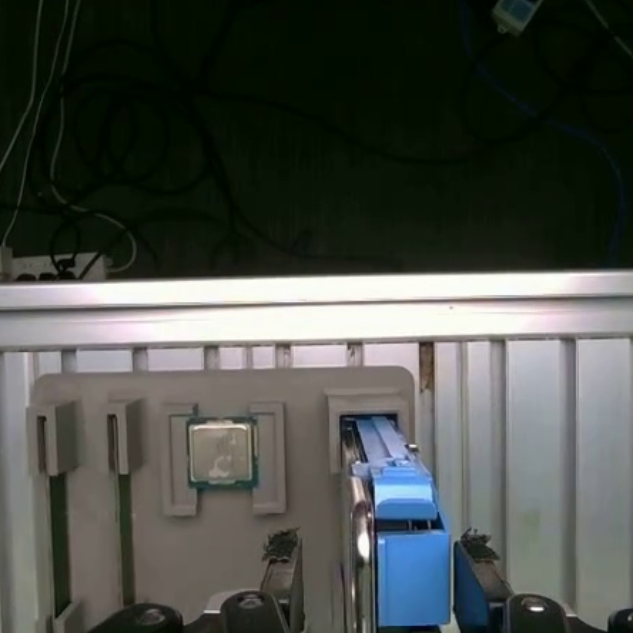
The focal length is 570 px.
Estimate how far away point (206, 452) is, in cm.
29.4
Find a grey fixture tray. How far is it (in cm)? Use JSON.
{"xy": [308, 401], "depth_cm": 30.5}
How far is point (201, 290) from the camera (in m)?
0.31
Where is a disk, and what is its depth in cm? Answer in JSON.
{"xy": [402, 535], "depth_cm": 15.6}
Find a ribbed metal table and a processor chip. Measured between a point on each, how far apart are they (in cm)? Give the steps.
Ribbed metal table: pixel (592, 417), depth ≈ 31.7 cm
Processor chip: pixel (223, 452), depth ≈ 29.4 cm
Gap across the image ≈ 20.4 cm
Depth gap = 31.7 − 29.4 = 2.3 cm
Straight-line distance = √(gap across the image² + depth gap²) = √(20.4² + 2.3²) = 20.5 cm
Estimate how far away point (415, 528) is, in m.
0.16
